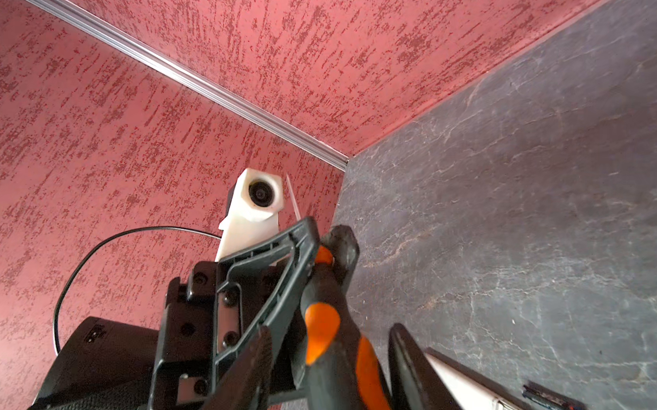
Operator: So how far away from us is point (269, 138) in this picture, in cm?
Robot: 78.7 centimeters
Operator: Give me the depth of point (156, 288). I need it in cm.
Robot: 61.2 centimeters
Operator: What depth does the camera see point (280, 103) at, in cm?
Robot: 70.5 centimeters
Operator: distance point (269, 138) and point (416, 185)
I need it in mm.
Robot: 473 millimeters
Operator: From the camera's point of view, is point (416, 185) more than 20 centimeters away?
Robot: Yep
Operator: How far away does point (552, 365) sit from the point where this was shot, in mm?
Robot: 242 millimeters
